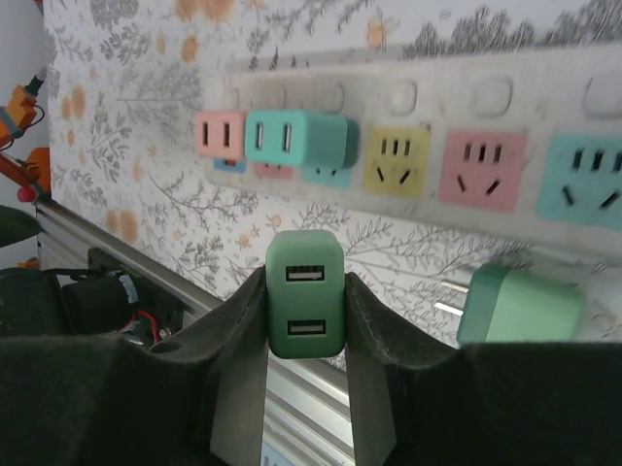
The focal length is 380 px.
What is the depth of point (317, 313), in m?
0.124
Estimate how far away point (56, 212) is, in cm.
57.0
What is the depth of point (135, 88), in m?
0.390
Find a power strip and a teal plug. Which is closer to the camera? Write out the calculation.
Power strip: at (503, 143), depth ≈ 16.1 cm
Teal plug: at (305, 279), depth ≈ 12.4 cm
Compare the depths: 12.4 < 16.1
Answer: teal plug
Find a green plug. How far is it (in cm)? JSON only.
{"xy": [512, 305], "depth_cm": 17.0}
